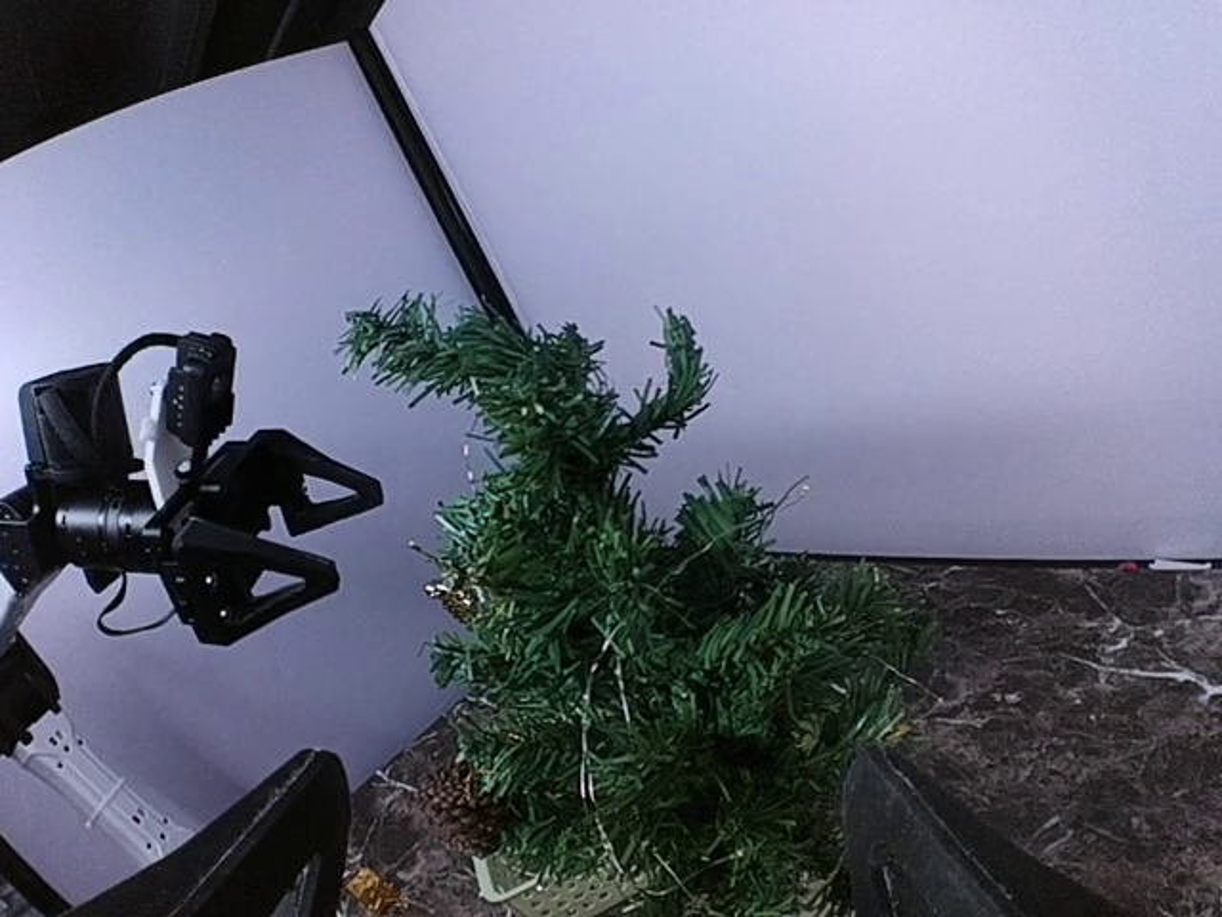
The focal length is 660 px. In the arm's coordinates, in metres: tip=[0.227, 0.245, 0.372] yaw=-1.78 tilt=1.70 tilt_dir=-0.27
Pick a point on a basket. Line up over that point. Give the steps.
Basket: at (592, 896)
Where the gripper would land: below the picture
Error right in the picture ~ -0.157 m
Error up in the picture ~ 0.233 m
Picture right, in the arm's axes = (cos(yaw), sin(yaw)) = (cos(-1.78), sin(-1.78)) = (-0.208, -0.978)
Picture up, in the arm's axes = (-sin(yaw), cos(yaw)) = (0.978, -0.208)
Move = error right * picture right + error up * picture up = -0.157 * (-0.208, -0.978) + 0.233 * (0.978, -0.208) = (0.261, 0.105) m
New position = tip + move = (0.227, 0.245) + (0.261, 0.105) = (0.488, 0.350) m
Length of the move = sqrt(0.261**2 + 0.105**2) = 0.281 m
Lined up before moving (within 0.02 m)? 0.281 >= 0.02, so no
